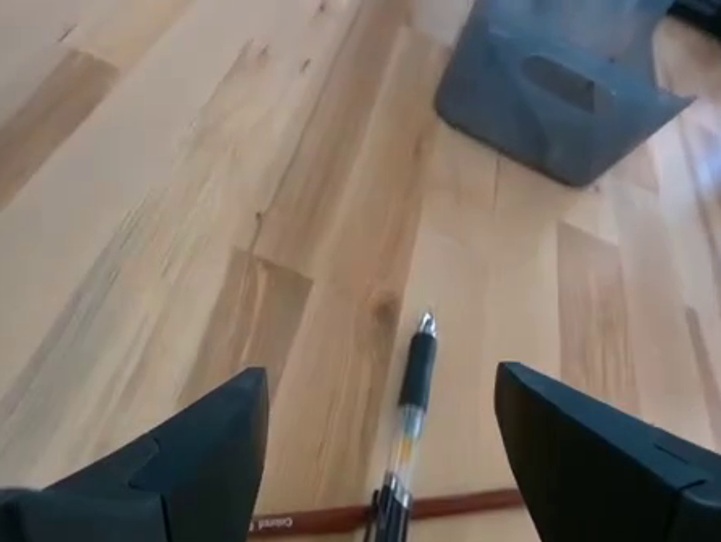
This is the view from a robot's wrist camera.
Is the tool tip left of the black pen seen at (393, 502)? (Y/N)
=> Y
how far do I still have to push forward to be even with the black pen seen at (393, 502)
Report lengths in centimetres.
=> Approximately 6.0 cm.
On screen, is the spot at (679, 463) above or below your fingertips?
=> The spot at (679, 463) appears below the fingertips in the camera image.
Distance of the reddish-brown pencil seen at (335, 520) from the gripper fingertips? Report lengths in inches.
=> The fingertips are 3.9 in from the reddish-brown pencil seen at (335, 520).
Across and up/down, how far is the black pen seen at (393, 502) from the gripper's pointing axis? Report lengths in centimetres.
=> The alignment correction needed for the black pen seen at (393, 502) in the gripper's frame is 1.3 cm to the right and 8.2 cm down.
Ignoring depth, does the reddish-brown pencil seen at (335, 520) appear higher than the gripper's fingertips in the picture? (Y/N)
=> N.
